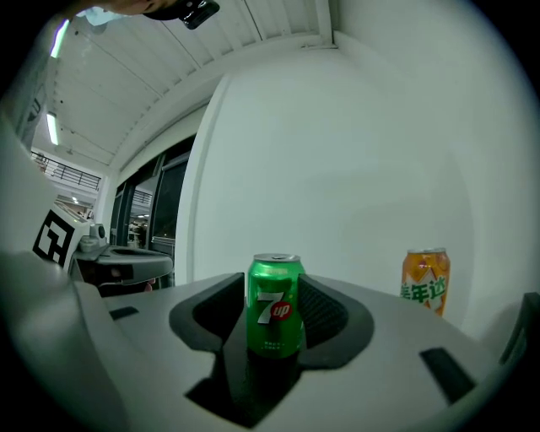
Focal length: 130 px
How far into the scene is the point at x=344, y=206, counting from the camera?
33.4 centimetres
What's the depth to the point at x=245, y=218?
42.8 centimetres
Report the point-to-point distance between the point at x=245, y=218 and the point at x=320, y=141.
37.3 centimetres
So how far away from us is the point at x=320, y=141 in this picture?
39.7 centimetres
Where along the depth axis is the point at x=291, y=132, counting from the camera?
44.1 centimetres
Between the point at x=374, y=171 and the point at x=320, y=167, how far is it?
17.4 centimetres
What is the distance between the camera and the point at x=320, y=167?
38.0 centimetres
